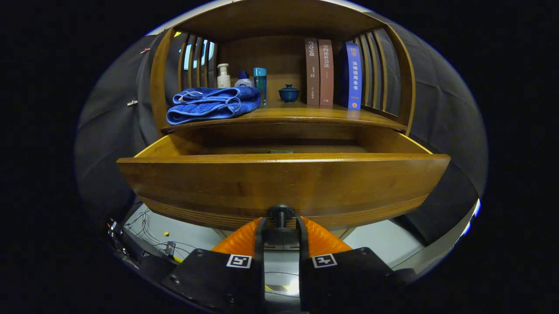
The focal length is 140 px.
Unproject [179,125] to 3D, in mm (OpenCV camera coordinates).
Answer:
(-204, -84, 219)

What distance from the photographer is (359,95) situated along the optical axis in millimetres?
326

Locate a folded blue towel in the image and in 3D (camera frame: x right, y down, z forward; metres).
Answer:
(214, 104), at (-0.123, -0.121, 0.214)

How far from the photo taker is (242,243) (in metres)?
0.085

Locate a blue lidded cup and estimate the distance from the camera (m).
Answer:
(288, 93), 0.394 m

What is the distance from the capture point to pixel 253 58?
1.315ft

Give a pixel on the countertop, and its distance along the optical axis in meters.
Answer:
(305, 114), 0.234 meters

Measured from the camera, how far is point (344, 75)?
32.8cm

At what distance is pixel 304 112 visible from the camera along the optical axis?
256 mm

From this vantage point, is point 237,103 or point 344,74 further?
point 344,74

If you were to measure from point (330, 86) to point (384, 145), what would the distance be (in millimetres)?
237

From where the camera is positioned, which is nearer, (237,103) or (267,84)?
(237,103)

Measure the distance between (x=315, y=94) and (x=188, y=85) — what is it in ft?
1.213

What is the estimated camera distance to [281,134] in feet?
1.287

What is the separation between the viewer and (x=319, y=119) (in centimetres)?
21.3

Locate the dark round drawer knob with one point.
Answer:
(281, 212)

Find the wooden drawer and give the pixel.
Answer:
(283, 183)

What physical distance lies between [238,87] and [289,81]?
32.4cm

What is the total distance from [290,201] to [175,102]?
0.313m

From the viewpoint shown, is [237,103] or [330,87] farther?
[330,87]

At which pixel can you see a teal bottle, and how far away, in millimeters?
(260, 83), 358 millimeters

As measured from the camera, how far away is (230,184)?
0.121 metres

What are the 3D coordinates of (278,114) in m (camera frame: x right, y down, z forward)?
(-0.007, -0.094, 0.231)
